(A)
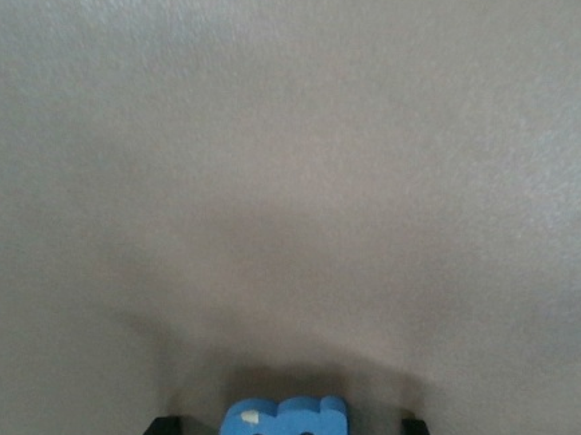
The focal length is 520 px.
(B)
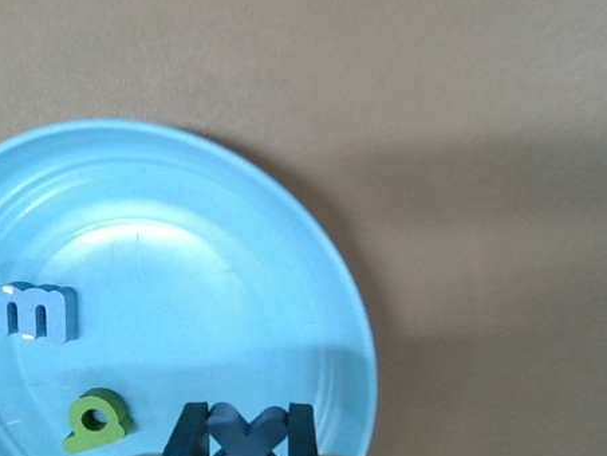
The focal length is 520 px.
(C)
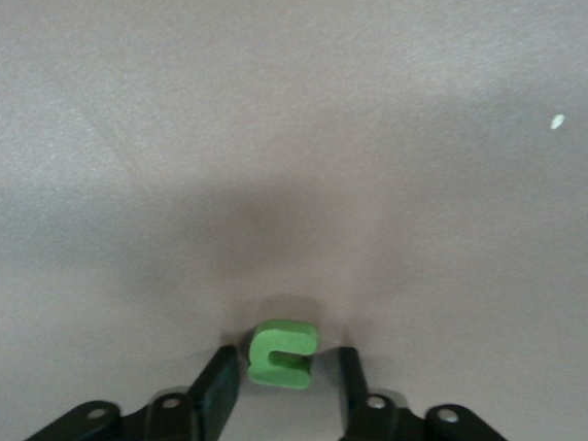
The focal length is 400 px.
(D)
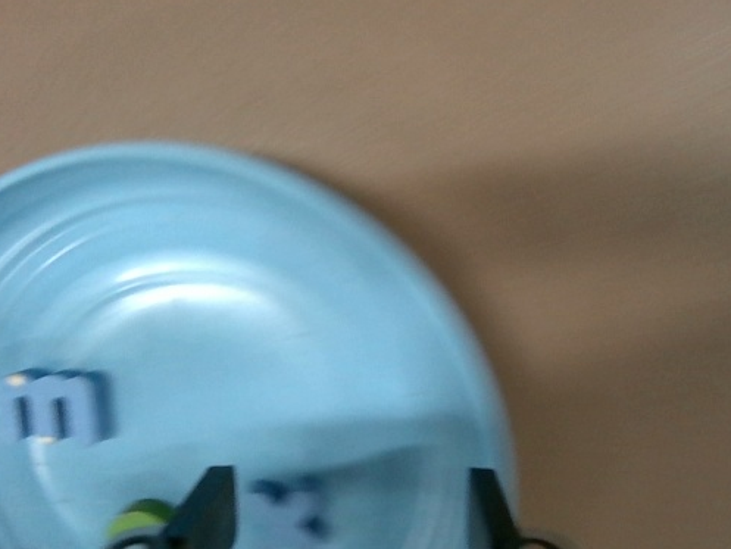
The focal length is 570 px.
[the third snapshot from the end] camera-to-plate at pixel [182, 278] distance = 8.3 inches
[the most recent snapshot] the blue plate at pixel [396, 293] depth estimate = 6.3 inches
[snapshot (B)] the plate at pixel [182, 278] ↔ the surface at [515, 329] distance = 5.3 inches
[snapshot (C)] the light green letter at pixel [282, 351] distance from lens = 5.9 inches
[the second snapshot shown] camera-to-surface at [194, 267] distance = 8.3 inches
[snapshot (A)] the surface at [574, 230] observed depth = 5.2 inches
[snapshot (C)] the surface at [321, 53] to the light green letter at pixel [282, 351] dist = 4.2 inches
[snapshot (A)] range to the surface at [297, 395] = 5.7 inches
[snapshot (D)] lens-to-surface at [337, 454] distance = 7.1 inches
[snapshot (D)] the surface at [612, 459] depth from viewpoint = 6.9 inches
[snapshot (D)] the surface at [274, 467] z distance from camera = 7.3 inches
